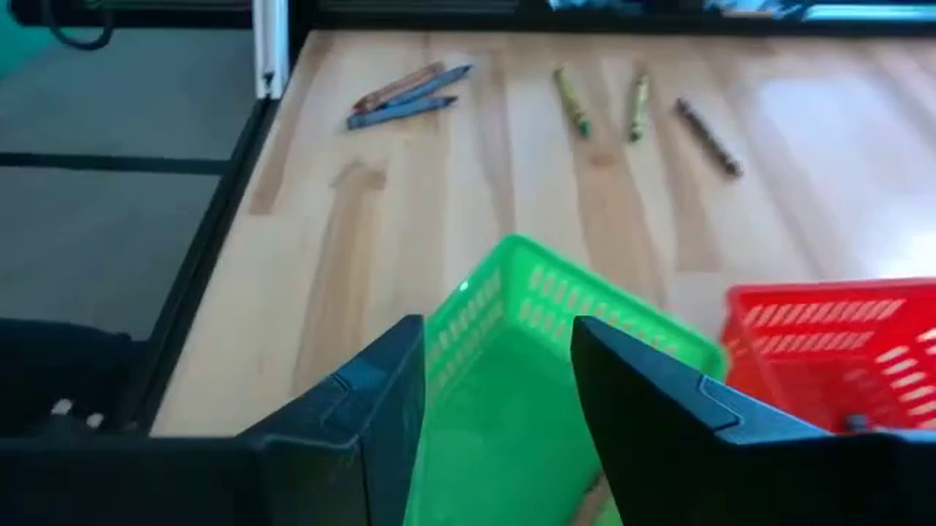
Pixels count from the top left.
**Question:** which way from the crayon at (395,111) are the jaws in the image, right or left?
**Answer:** Right.

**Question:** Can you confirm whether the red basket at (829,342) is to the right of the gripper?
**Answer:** Yes.

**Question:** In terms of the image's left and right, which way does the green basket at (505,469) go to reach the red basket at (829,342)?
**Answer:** Right.

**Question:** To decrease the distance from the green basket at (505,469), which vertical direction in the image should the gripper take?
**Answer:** Down.

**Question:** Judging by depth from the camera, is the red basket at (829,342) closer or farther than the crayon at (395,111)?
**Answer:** Closer.

